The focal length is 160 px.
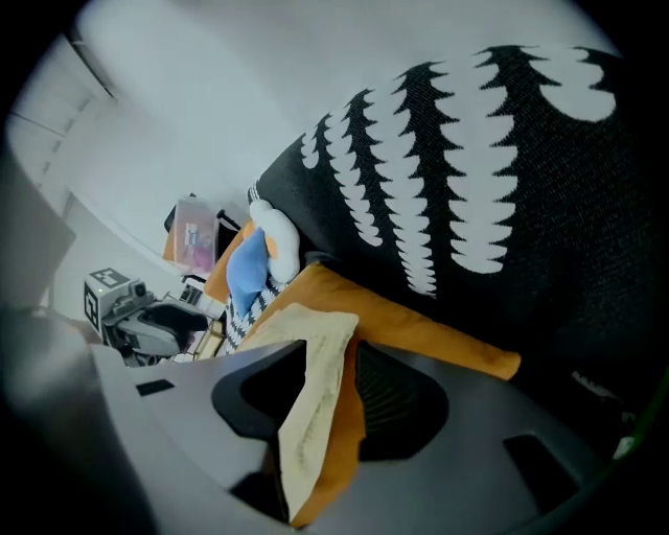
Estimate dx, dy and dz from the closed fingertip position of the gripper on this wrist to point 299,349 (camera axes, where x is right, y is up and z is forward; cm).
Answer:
(-1.4, 0.2, -2.0)

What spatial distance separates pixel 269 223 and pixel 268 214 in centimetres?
2.7

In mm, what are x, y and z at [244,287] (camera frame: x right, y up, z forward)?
(-324, -87, 516)

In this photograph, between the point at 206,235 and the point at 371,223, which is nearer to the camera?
the point at 371,223

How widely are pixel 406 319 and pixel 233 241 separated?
1021mm

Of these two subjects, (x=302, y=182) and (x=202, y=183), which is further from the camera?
(x=202, y=183)

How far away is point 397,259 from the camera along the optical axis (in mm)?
202

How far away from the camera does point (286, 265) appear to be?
1.577ft

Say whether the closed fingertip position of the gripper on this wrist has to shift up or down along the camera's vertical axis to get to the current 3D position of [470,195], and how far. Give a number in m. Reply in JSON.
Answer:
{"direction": "up", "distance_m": 0.098}

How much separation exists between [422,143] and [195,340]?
2371 mm

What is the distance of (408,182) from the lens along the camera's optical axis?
115 millimetres

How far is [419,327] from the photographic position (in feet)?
0.45

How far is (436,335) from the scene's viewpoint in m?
0.12

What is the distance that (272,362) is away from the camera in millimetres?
64

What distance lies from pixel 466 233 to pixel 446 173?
0.156ft

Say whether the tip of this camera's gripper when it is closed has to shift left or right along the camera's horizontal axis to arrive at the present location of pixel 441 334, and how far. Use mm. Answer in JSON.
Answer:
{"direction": "right", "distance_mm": 107}

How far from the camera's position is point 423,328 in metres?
0.14

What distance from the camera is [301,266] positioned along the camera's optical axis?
49.4 centimetres

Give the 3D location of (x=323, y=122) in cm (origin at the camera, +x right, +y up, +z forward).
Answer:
(-1.4, 17.6, 15.6)

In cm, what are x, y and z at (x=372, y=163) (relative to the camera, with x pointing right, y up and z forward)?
(3.6, 9.5, 13.1)

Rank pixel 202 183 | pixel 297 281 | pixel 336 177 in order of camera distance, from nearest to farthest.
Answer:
pixel 336 177 → pixel 297 281 → pixel 202 183

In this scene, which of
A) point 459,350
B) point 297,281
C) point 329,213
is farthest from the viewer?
point 297,281

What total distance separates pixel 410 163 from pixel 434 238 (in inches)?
2.74

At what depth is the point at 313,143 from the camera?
0.600 feet

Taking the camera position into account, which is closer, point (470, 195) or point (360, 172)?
point (470, 195)

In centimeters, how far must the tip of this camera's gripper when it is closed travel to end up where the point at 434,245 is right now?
12.7

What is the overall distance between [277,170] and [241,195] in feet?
3.78
